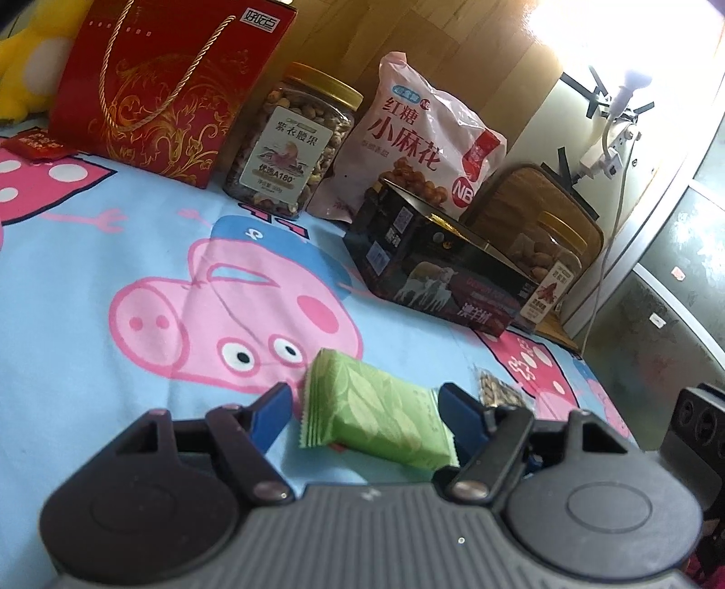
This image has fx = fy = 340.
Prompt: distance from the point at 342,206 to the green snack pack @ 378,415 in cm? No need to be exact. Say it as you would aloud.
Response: thirty-one centimetres

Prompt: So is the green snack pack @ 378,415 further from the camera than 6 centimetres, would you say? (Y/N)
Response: Y

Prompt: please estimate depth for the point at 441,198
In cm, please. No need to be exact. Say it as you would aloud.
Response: forty-one centimetres

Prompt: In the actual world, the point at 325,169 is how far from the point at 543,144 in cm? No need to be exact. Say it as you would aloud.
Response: forty centimetres

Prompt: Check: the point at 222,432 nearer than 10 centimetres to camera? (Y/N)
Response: Y

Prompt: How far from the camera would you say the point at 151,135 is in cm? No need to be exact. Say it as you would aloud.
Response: twenty-three centimetres

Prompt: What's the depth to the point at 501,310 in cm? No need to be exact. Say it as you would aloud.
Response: thirty-seven centimetres

